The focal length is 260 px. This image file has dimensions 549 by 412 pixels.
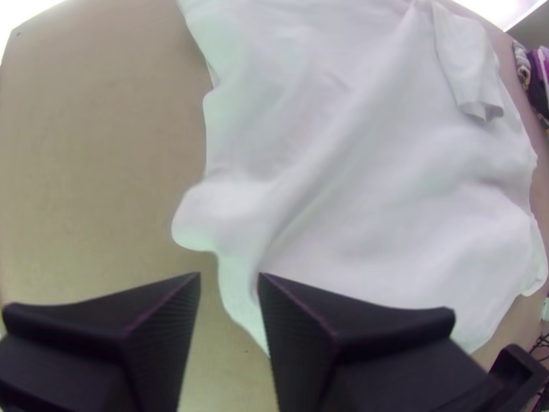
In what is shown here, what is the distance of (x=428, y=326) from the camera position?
43mm

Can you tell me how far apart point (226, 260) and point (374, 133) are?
0.552ft

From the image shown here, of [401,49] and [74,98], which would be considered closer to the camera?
[74,98]

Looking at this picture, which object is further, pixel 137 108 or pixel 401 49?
pixel 401 49

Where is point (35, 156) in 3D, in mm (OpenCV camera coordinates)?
(-227, -51, 172)

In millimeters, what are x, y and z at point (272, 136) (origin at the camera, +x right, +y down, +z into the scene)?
(-1, -55, 205)

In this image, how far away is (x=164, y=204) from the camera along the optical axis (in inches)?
7.63

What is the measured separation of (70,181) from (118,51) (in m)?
0.14

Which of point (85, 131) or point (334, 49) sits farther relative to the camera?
point (334, 49)

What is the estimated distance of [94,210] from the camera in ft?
0.60

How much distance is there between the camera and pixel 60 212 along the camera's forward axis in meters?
0.17

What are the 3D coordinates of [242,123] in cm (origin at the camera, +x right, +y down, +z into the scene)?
(-2.5, -6.7, 20.3)

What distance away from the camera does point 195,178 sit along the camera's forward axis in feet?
0.66

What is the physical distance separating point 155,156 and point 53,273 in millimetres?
146

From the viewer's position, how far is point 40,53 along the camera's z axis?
0.579 feet

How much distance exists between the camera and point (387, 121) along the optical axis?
0.23 meters

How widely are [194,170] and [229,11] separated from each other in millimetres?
171

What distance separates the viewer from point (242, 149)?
203 millimetres

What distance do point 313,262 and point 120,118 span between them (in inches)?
8.04

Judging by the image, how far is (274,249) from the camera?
200 millimetres

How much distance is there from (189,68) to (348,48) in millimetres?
160
